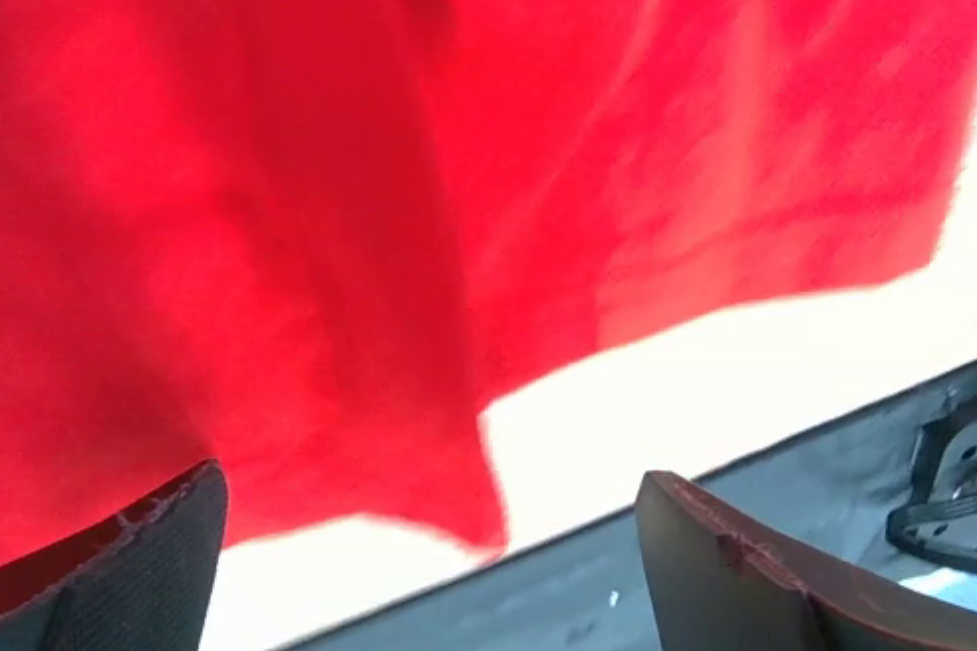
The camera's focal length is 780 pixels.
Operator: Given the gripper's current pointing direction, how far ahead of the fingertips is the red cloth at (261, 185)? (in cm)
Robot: 2.7
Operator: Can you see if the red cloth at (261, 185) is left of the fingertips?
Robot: Yep.
